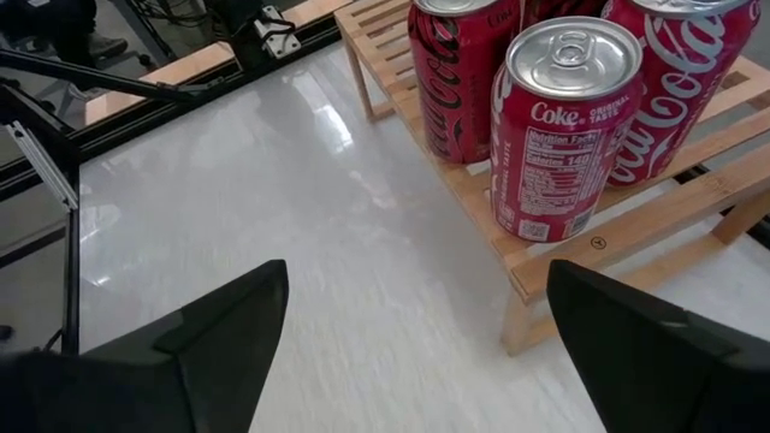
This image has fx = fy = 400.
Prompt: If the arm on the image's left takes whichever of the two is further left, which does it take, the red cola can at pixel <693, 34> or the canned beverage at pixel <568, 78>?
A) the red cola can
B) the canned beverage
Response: B

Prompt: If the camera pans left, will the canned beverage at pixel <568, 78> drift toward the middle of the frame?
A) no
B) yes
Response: A

